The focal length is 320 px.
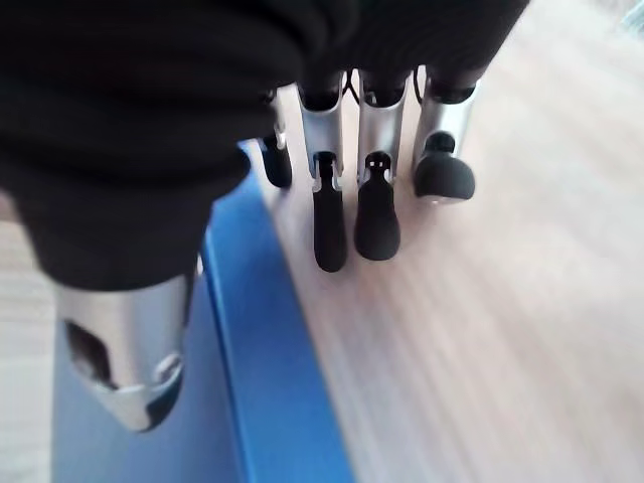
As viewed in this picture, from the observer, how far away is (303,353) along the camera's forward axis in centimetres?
16.9

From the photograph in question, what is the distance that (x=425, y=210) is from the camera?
182mm

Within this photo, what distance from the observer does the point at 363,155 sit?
0.488 feet

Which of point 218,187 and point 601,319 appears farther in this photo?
point 601,319

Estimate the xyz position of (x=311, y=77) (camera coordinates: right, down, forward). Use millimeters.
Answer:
(2, -73, 129)

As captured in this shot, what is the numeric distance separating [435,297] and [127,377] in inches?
5.62

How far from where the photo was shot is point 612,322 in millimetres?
147

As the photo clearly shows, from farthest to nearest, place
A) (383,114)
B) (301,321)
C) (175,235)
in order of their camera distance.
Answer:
(301,321), (383,114), (175,235)

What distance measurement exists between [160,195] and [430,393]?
0.149m

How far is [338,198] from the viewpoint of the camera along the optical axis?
17.3 centimetres

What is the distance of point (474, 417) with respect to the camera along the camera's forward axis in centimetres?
14.6

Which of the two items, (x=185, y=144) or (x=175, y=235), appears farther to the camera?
(x=175, y=235)

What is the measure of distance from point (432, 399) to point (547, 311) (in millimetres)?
71

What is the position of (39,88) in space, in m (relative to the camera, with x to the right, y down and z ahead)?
(-0.038, -0.024, 0.046)

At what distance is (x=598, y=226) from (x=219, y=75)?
0.652 feet

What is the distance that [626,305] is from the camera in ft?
0.485

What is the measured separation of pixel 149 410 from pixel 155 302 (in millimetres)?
46

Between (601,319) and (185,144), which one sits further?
(601,319)

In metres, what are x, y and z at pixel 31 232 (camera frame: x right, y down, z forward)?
(-0.061, -0.005, 0.070)

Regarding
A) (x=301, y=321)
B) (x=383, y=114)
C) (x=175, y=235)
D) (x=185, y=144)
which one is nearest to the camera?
(x=185, y=144)

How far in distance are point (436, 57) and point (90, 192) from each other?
86 mm

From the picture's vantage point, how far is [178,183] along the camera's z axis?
6.5 centimetres

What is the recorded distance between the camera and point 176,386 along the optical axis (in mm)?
114
